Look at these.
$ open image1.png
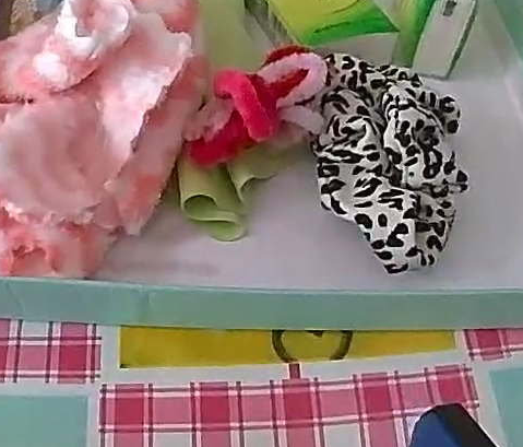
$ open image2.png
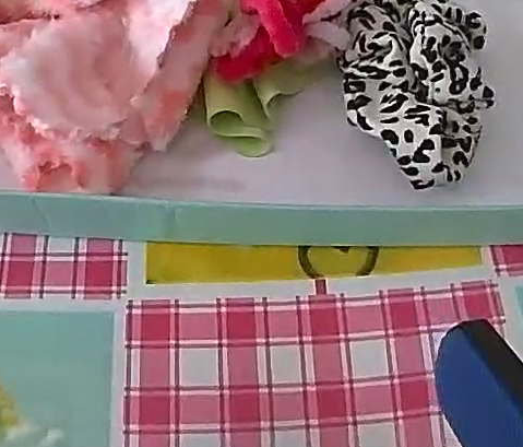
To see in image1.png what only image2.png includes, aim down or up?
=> down
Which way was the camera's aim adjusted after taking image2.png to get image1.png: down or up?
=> up
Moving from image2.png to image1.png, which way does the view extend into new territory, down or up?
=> up
